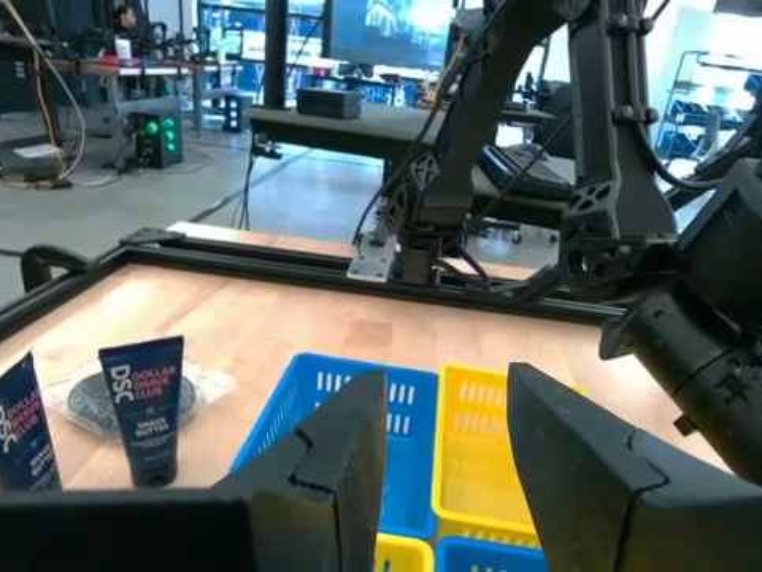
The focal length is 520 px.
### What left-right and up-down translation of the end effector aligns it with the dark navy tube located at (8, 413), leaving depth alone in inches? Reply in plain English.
Slide 8.1 inches to the left and 3.6 inches down.

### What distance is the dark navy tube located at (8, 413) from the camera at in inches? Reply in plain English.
The depth is 10.2 inches.

